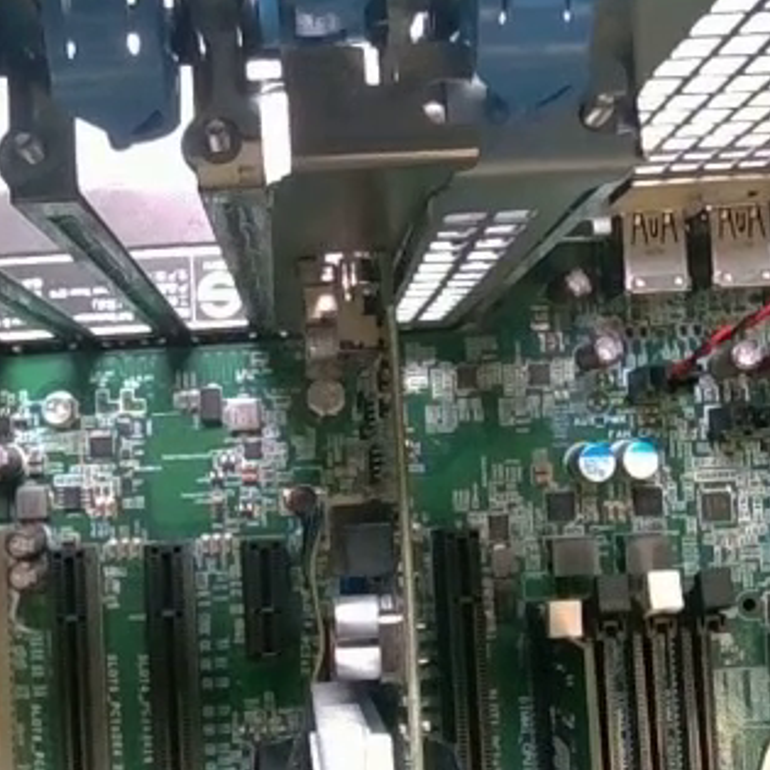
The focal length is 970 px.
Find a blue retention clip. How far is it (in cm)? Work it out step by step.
Position in the image: (99, 42)
Edges: (47, 53), (170, 35)
Apparent size = √((170 - 47)² + (53 - 35)²) = 124 px
Actual size ≈ 1.2 cm
Distance from the camera = focal length × actual size / apparent size = 970 × 1.2 / 124 = 9.4 cm
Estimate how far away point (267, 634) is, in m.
0.201
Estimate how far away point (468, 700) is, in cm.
20.3
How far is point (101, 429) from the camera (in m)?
0.213
